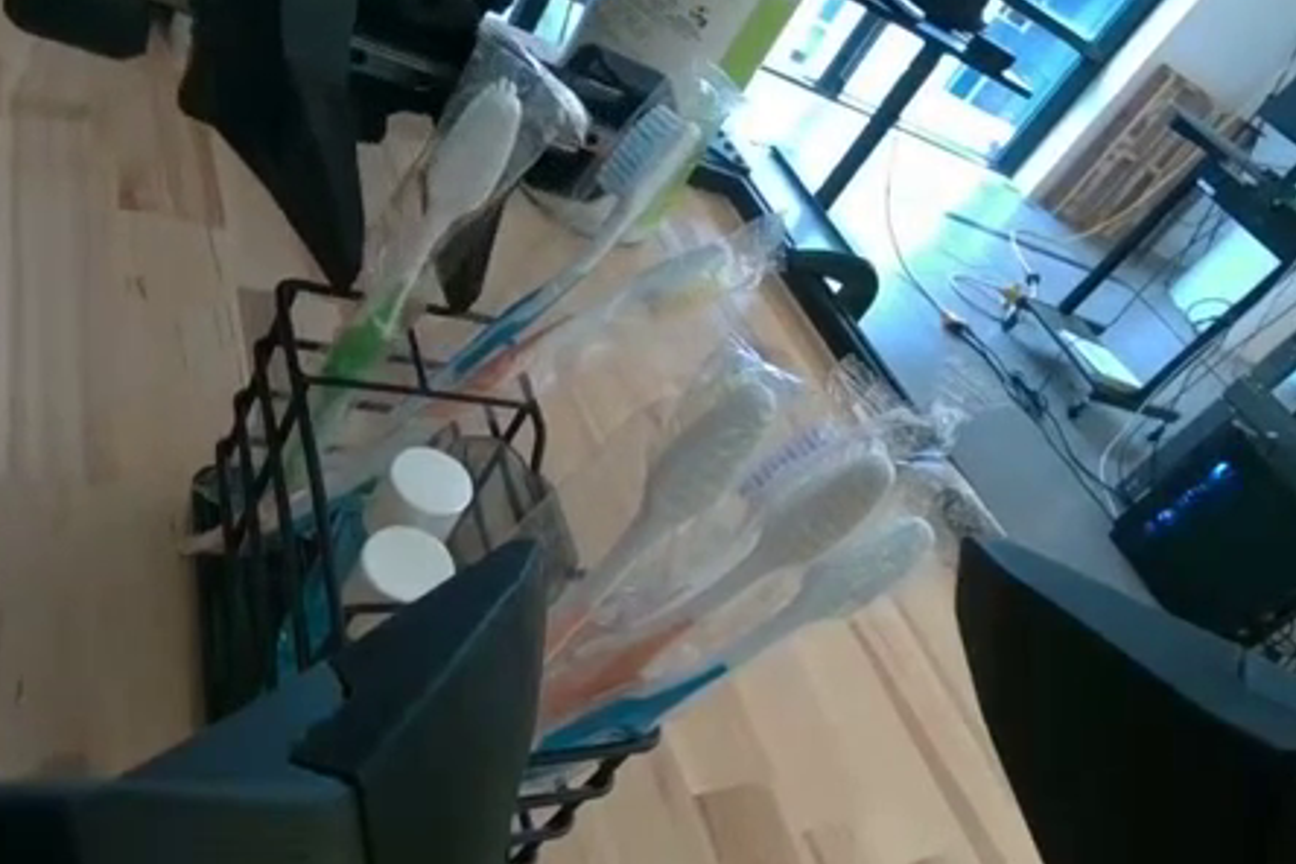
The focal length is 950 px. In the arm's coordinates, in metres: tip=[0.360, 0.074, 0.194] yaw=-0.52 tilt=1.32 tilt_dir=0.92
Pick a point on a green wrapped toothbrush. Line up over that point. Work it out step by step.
Green wrapped toothbrush: at (404, 296)
Going straight down, the gripper lands: below the image
Offset right in the image ≈ -0.052 m
Offset up in the image ≈ 0.126 m
Image right, in the arm's axes = (cos(yaw), sin(yaw)) = (cos(-0.52), sin(-0.52)) = (0.868, -0.497)
Image up, in the arm's axes = (-sin(yaw), cos(yaw)) = (0.497, 0.868)
Move = offset right × image right + offset up × image up = -0.052 × (0.868, -0.497) + 0.126 × (0.497, 0.868) = (0.017, 0.135) m
Target = tip + move = (0.360, 0.074) + (0.017, 0.135) = (0.377, 0.209) m
Length of the move = √(0.017² + 0.135²) = 0.136 m
Lined up before the move (within 0.02 m)? 0.136 ≥ 0.02, so no
